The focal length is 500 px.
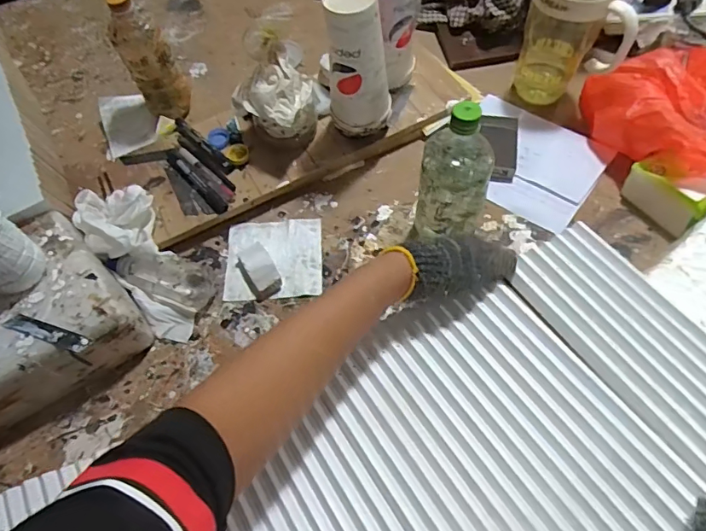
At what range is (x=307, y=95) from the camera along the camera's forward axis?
67.1cm

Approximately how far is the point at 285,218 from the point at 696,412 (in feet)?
1.637

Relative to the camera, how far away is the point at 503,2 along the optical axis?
2.617 feet

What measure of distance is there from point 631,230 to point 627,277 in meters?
0.186

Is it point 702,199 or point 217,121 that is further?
point 217,121

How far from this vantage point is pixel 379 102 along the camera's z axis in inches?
25.87

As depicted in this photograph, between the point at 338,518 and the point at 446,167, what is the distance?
0.359 metres

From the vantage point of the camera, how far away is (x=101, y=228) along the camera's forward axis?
583mm

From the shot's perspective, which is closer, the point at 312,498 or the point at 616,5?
the point at 312,498

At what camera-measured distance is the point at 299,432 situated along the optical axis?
1.417ft

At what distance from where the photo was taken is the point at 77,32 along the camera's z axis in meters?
0.892

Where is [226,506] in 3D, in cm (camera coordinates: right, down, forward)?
(-8.5, 16.1, 33.4)

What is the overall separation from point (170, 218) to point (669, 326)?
0.581 metres

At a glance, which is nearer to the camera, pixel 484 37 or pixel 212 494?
pixel 212 494

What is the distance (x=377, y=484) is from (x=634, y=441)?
217 millimetres

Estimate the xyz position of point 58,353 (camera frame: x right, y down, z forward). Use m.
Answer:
(-0.306, 0.091, 0.505)

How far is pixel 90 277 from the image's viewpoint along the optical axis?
0.541 meters

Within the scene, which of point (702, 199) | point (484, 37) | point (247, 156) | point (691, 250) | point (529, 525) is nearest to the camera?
point (529, 525)

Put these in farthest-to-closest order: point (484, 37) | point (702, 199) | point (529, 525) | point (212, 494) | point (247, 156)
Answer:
point (484, 37) > point (247, 156) > point (702, 199) > point (529, 525) > point (212, 494)

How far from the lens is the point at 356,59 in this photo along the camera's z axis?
593mm

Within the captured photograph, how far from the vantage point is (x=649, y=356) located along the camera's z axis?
464mm

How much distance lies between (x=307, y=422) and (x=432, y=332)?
0.145 m

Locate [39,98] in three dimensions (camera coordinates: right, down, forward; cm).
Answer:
(-54.4, -28.9, 83.3)
